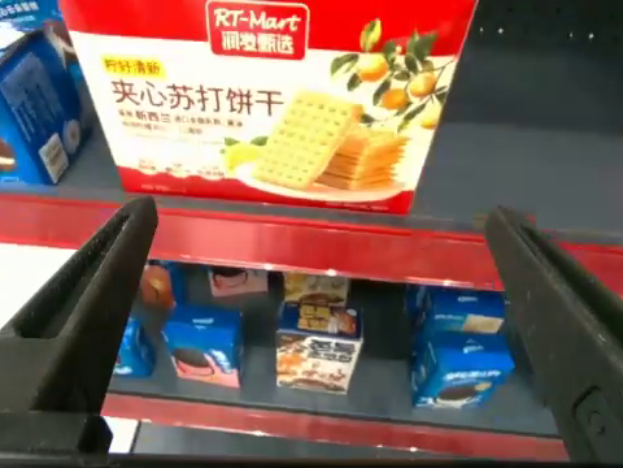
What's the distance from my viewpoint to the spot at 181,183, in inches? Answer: Depth: 11.6 inches.
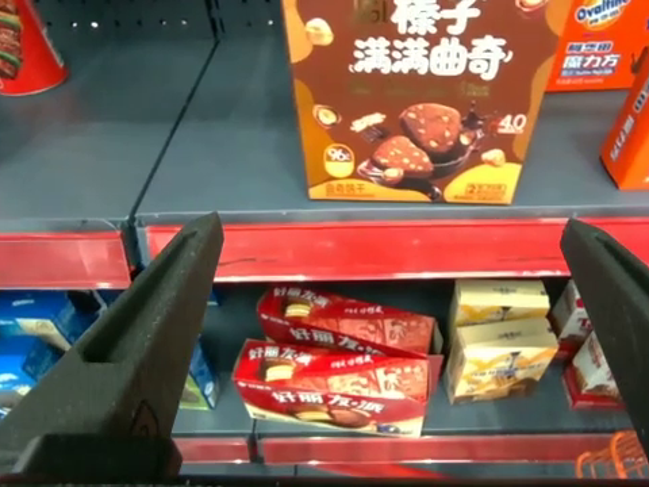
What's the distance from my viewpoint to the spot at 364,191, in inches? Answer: Depth: 11.3 inches.
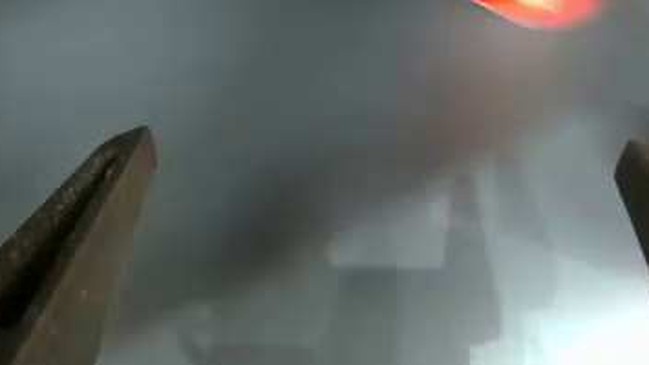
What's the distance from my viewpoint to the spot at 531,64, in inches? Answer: Depth: 9.7 inches.
